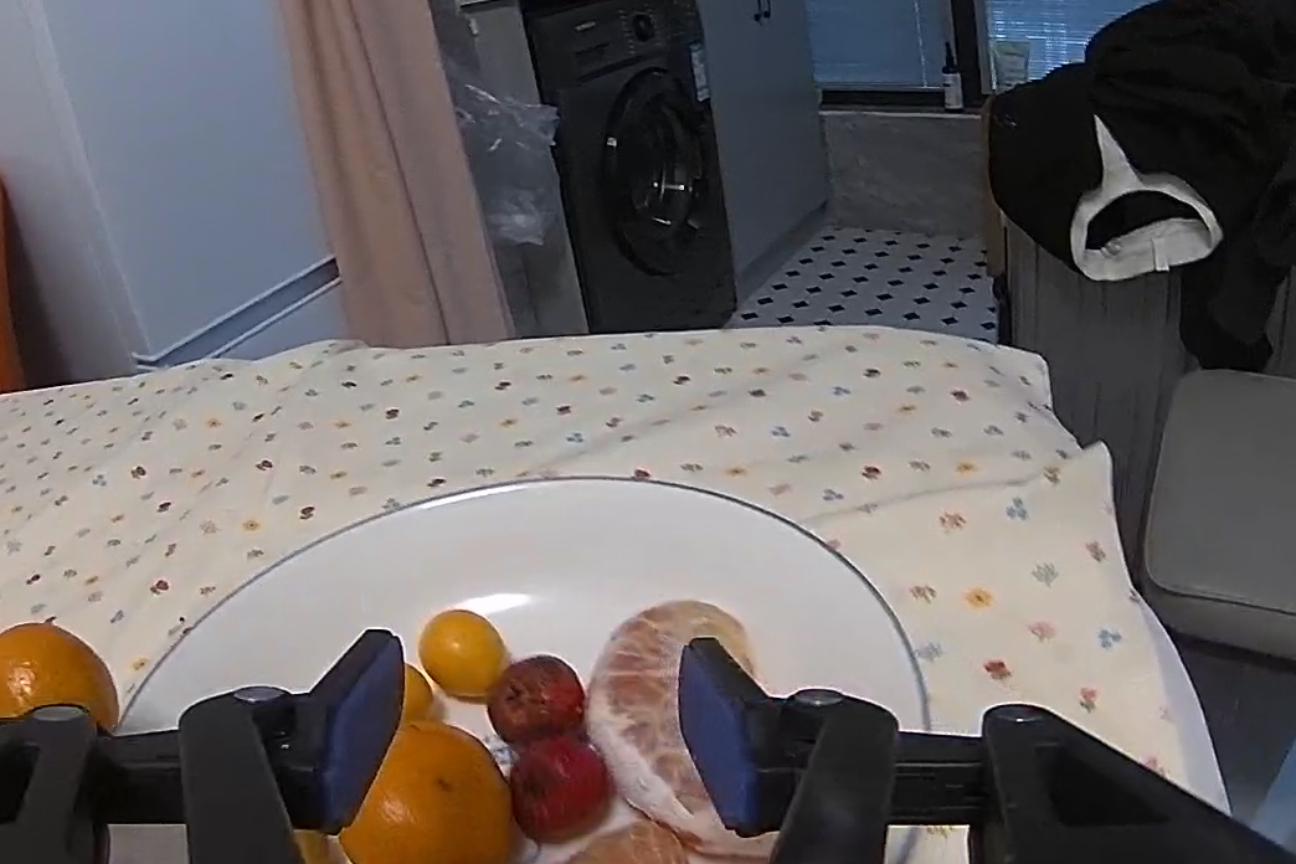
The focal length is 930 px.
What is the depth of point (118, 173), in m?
0.981
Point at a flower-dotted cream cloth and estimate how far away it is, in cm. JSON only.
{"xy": [113, 505], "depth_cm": 42.3}
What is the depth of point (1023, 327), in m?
1.024
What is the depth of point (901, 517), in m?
0.276
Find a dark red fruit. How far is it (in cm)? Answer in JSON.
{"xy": [541, 697], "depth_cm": 22.5}
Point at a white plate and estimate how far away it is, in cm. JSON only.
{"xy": [555, 562], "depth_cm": 28.1}
